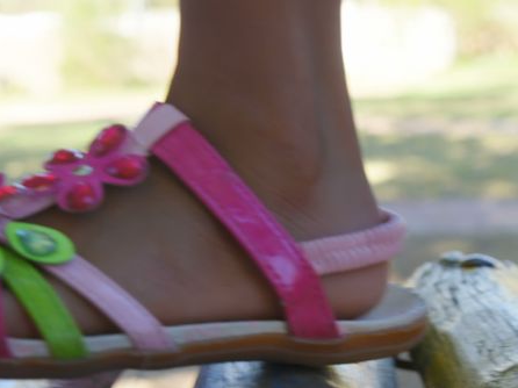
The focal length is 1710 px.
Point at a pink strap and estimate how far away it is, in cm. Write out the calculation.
Location: (249, 224)
Edge pixels: (153, 109), (337, 337)
Size in pixels = √((337 - 153)² + (337 - 109)²) = 293 px
Real size ≈ 9.2 cm
Depth = focal length · real size / size in pixels = 1710 · 9.2 / 293 = 53.7 cm
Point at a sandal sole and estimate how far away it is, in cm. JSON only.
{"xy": [122, 356], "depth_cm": 51.3}
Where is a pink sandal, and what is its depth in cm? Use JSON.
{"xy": [142, 335], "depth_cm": 51.5}
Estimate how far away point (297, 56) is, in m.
0.56
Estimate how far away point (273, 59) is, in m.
0.56
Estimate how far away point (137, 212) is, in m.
0.54
